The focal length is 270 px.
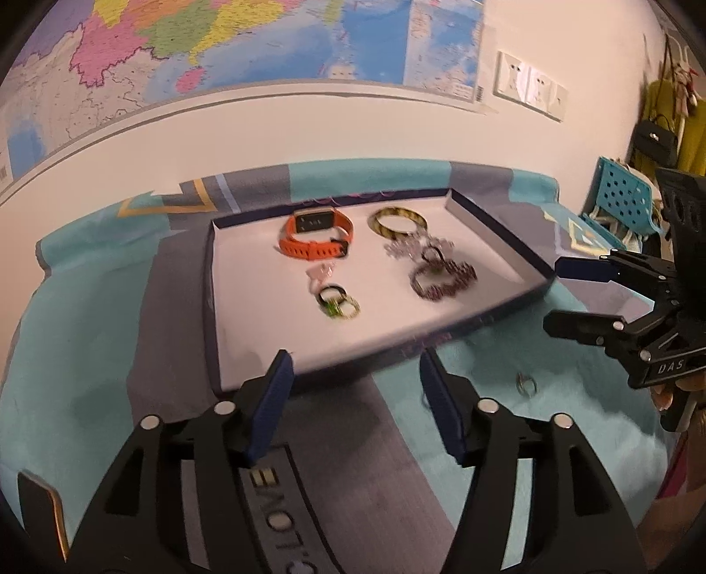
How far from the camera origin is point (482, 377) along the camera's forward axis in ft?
0.548

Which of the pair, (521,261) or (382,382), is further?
(521,261)

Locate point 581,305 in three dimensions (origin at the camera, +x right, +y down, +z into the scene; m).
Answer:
(0.255, 0.023, 0.226)

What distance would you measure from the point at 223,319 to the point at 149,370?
0.235 ft

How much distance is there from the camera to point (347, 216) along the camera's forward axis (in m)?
0.294

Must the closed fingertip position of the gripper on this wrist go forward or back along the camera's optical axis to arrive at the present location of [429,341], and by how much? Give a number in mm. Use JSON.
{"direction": "forward", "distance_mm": 34}

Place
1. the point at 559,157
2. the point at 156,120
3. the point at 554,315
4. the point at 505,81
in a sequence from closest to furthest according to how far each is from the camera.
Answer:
the point at 554,315 → the point at 156,120 → the point at 505,81 → the point at 559,157

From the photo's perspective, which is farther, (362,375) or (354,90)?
(354,90)

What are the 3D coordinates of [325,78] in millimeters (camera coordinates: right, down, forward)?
(-36, -255, 263)

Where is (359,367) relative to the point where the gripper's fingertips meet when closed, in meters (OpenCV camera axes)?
(0.003, 0.013, 0.020)

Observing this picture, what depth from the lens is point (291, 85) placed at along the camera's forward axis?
257mm

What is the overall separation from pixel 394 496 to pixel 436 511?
26 mm

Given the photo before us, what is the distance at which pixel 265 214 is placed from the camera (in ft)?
0.845

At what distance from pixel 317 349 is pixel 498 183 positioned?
46.5 cm

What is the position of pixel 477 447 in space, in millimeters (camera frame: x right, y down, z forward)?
(35, 46, 61)

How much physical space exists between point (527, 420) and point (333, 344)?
0.133 meters

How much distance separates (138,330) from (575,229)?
63.1cm

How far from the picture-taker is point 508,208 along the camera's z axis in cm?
37.4

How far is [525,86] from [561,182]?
0.328m

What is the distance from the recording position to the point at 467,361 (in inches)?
6.97

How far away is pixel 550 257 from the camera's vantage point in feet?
0.942

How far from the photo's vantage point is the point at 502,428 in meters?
0.063

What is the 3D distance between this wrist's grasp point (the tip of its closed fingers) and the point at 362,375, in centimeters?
3.7

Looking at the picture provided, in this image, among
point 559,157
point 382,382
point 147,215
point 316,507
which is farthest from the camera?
point 559,157

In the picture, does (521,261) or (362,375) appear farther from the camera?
(521,261)

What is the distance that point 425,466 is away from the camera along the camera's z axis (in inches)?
4.86

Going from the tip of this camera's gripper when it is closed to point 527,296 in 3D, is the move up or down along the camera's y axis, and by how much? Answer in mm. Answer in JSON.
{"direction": "up", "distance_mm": 24}
